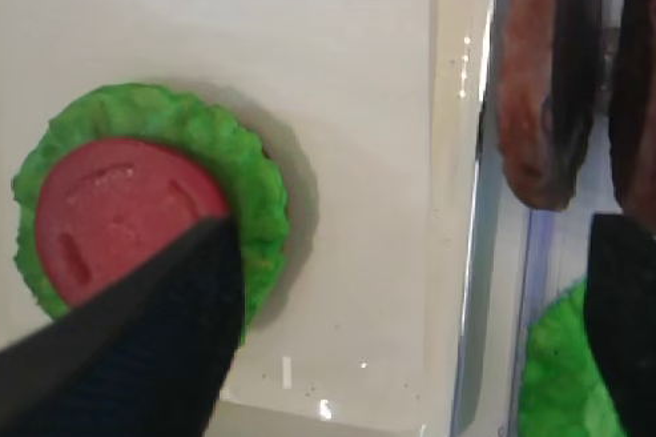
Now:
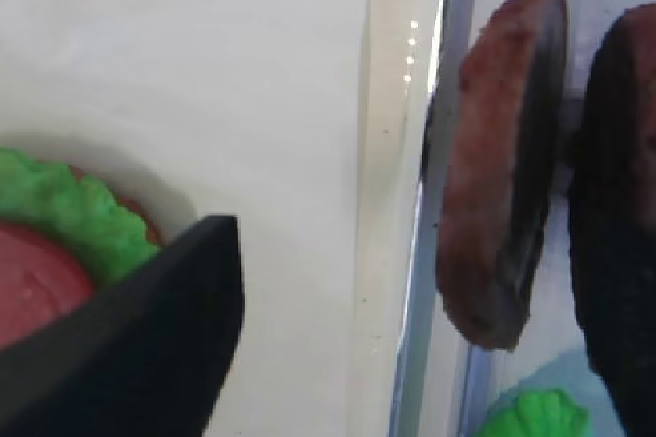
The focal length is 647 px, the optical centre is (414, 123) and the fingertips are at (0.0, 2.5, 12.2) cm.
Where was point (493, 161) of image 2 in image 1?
[536, 34]
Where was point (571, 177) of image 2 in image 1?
[611, 96]
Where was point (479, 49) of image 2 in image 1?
out of view
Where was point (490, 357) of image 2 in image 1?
[547, 258]
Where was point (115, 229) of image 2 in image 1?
[237, 146]
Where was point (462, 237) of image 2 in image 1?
[514, 94]
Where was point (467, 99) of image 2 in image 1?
out of view
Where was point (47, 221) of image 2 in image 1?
[183, 142]
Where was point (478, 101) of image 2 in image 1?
out of view
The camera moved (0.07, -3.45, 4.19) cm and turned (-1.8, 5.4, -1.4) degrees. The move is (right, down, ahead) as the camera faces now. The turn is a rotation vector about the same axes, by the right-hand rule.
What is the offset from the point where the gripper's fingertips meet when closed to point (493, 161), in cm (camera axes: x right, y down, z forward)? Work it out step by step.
Match in image 1: (536, 34)
Lens distortion: small
Without the rotation = (536, 34) rotated by (1.8, -5.4, 1.4) degrees = (477, 17)
Disparity in y = 17 - 161 = -144 px
Pixels from centre = 17 - 123 = -106 px
Depth = (focal length * move down - pixels from centre * move ahead) / disparity = (647 * (-3.45) - (-106) * 4.19) / (-144) = (-2232.15 - (-444.14)) / (-144) = -1788.01 / (-144) = 12.4 cm
Right of the camera = (x - centre x) * depth / focal length = (493 - 414) * 12.4 / 647 = 1.5 cm
Down from the camera = (y - centre y) * depth / focal length = (161 - 123) * 12.4 / 647 = 0.7 cm
From the fingertips = (right, down, depth) - fingertips = (1.5, 0.7, 12.4) - (0.0, 2.5, 12.2) = (1.5, -1.8, 0.2) cm
Between the fingers? maybe
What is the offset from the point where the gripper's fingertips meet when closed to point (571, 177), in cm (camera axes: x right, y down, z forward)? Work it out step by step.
Match in image 1: (611, 96)
Lens distortion: small
Without the rotation = (611, 96) rotated by (1.8, -5.4, 1.4) degrees = (547, 80)
Disparity in y = 80 - 177 = -97 px
Pixels from centre = 80 - 123 = -43 px
Depth = (focal length * move down - pixels from centre * move ahead) / disparity = (647 * (-3.45) - (-43) * 4.19) / (-97) = (-2232.15 - (-180.17)) / (-97) = -2051.98 / (-97) = 21.2 cm
Right of the camera = (x - centre x) * depth / focal length = (571 - 414) * 21.2 / 647 = 5.1 cm
Down from the camera = (y - centre y) * depth / focal length = (177 - 123) * 21.2 / 647 = 1.8 cm
From the fingertips = (right, down, depth) - fingertips = (5.1, 1.8, 21.2) - (0.0, 2.5, 12.2) = (5.1, -0.7, 9.0) cm
Between the fingers? no
